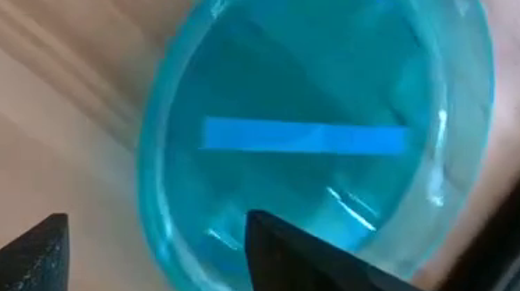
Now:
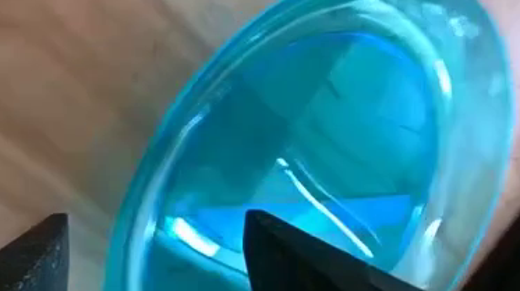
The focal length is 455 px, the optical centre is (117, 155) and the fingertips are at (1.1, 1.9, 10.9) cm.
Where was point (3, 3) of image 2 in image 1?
out of view
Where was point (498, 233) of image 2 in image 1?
[509, 178]
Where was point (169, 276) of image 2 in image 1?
[193, 177]
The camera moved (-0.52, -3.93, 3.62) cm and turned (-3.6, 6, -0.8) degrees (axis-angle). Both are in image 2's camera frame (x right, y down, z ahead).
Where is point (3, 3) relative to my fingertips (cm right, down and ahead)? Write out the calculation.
Match in image 1: out of view, so can't triangulate
Depth by eye ≈ 9.1 cm
Right of the camera = (x − centre x) × depth ÷ focal length = (3 − 117) × 9.1 ÷ 455 = -2.3 cm
Down from the camera = (y − centre y) × depth ÷ focal length = (3 − 155) × 9.1 ÷ 455 = -3.0 cm
From the fingertips = (right, down, depth) − fingertips = (-2.3, -3.0, 9.1) − (1.1, 1.9, 10.9) = (-3.4, -4.9, -1.8) cm
If I closed now, would that point be between the fingertips? no
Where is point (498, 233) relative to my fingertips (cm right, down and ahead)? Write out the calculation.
Match in image 1: (509, 178)
Lens distortion: small
Corrected for the turn = (509, 178) rotated by (3.6, -6, 0.8) degrees = (432, 153)
Shift in y = 153 − 233 = -80 px
Pixels from centre = 153 − 155 = -2 px
Depth = (focal length × move down − pixels from centre × move ahead) ÷ shift = (455 × (-3.93) − (-2) × 3.62) ÷ (-80) = (-1788.15 − (-7.24)) ÷ (-80) = -1780.91 ÷ (-80) = 22.3 cm
Right of the camera ≈ 18.9 cm
Down from the camera ≈ 3.9 cm
From the fingertips = (right, down, depth) − fingertips = (18.9, 3.9, 22.3) − (1.1, 1.9, 10.9) = (17.8, 2.0, 11.4) cm
If I closed now, would that point be between the fingertips? no
